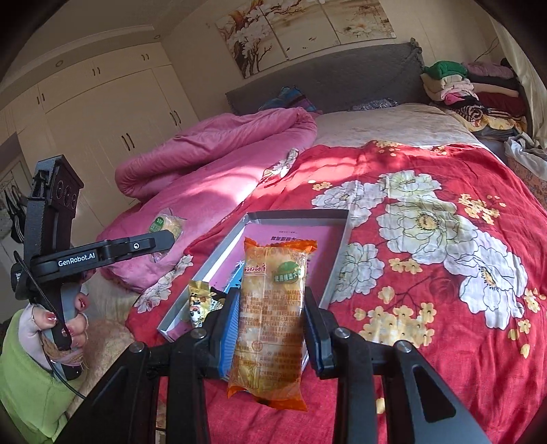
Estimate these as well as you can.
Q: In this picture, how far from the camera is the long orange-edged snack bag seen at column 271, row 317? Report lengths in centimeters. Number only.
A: 10.1
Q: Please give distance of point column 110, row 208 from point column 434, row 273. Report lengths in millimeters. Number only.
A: 2446
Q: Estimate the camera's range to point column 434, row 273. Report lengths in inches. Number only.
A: 7.8
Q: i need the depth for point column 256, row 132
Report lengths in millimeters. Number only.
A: 814
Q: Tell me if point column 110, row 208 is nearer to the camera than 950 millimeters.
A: no
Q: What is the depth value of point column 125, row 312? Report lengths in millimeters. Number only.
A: 413
